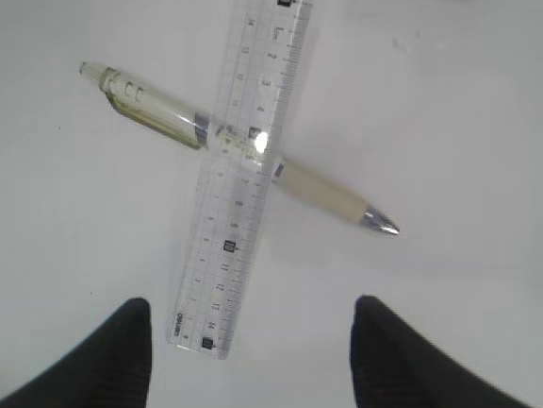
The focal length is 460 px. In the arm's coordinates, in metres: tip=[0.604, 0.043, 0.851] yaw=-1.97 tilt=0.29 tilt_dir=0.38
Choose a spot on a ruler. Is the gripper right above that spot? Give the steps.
Ruler: at (267, 32)
Going straight down, the gripper lands at: (288, 250)
Offset right in the picture ≈ -0.009 m
Offset up in the picture ≈ 0.088 m
Picture right, in the arm's axes = (cos(yaw), sin(yaw)) = (cos(-1.97), sin(-1.97)) = (-0.389, -0.921)
Picture up, in the arm's axes = (-sin(yaw), cos(yaw)) = (0.921, -0.389)
Move = offset right × picture right + offset up × picture up = -0.009 × (-0.389, -0.921) + 0.088 × (0.921, -0.389) = (0.085, -0.026) m
Goal = tip + move = (0.604, 0.043) + (0.085, -0.026) = (0.689, 0.017) m
Distance to move = √(0.085² + (-0.026)²) = 0.089 m
Lined up (within 0.02 m)? 0.089 ≥ 0.02, so no
